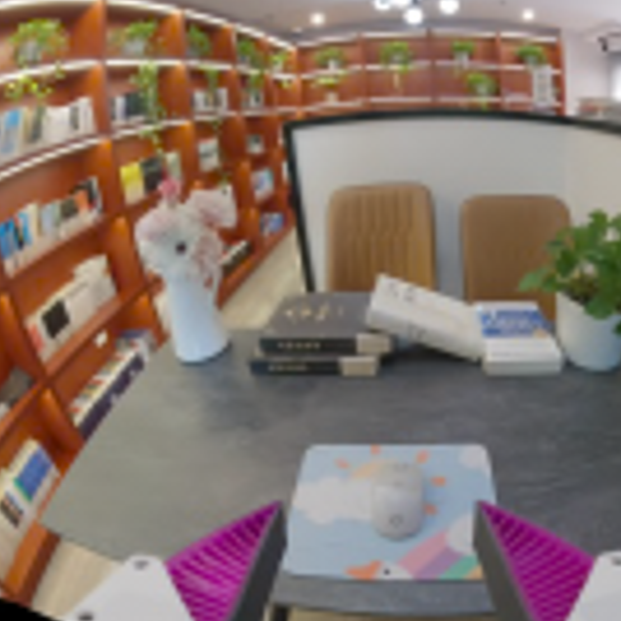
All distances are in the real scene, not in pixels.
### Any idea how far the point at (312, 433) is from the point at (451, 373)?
~26 centimeters.

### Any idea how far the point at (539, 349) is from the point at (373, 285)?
~101 centimeters.

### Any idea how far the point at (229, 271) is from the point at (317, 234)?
~160 centimeters.

